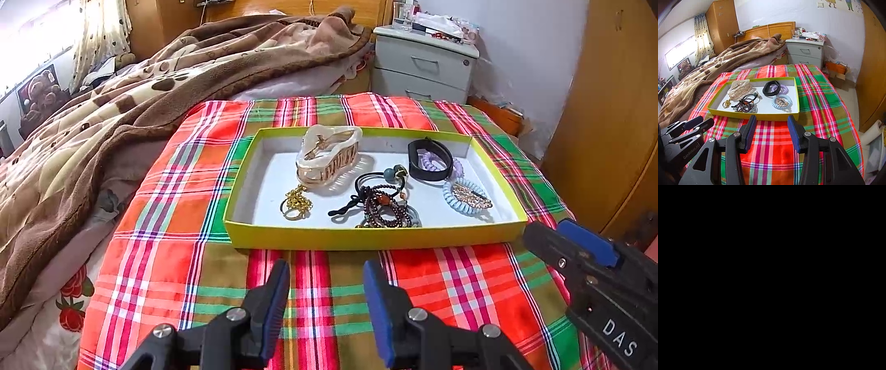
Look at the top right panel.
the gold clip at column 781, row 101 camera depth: 239 millimetres
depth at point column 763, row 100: 266 millimetres
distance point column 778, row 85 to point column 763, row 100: 68 millimetres
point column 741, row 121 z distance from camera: 219 millimetres
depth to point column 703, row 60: 1704 millimetres
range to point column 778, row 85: 274 millimetres
